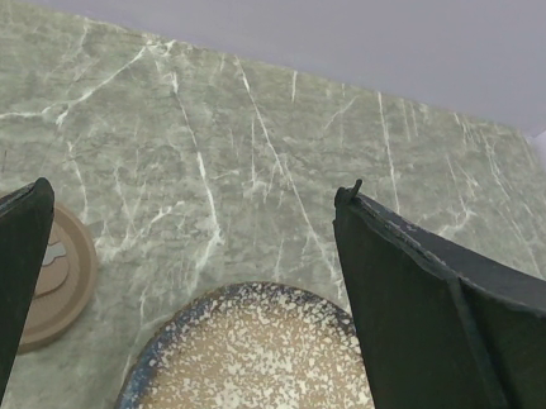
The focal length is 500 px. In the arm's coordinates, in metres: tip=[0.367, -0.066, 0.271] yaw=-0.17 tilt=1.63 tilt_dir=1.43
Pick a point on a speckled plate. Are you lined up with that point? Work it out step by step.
Speckled plate: pixel (259, 358)
Where the gripper would land if it went straight down: (39, 407)
Error right in the image ≈ 0.158 m
Error up in the image ≈ 0.053 m
Image right, in the arm's axes = (cos(yaw), sin(yaw)) = (cos(-0.17), sin(-0.17)) = (0.986, -0.169)
Image up, in the arm's axes = (-sin(yaw), cos(yaw)) = (0.169, 0.986)
Move = error right · image right + error up · image up = 0.158 · (0.986, -0.169) + 0.053 · (0.169, 0.986) = (0.165, 0.026) m
Goal = tip + move = (0.367, -0.066) + (0.165, 0.026) = (0.532, -0.040) m
Length of the move = √(0.165² + 0.026²) = 0.167 m
Lined up (within 0.02 m)? 0.167 ≥ 0.02, so no
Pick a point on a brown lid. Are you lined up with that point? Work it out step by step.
Brown lid: pixel (67, 276)
Where the gripper would land if it went straight down: (39, 407)
Error right in the image ≈ -0.003 m
Error up in the image ≈ 0.086 m
Image right, in the arm's axes = (cos(yaw), sin(yaw)) = (cos(-0.17), sin(-0.17)) = (0.986, -0.169)
Image up, in the arm's axes = (-sin(yaw), cos(yaw)) = (0.169, 0.986)
Move = error right · image right + error up · image up = -0.003 · (0.986, -0.169) + 0.086 · (0.169, 0.986) = (0.012, 0.085) m
Goal = tip + move = (0.367, -0.066) + (0.012, 0.085) = (0.379, 0.019) m
Length of the move = √(0.012² + 0.085²) = 0.086 m
Lined up (within 0.02 m)? 0.086 ≥ 0.02, so no
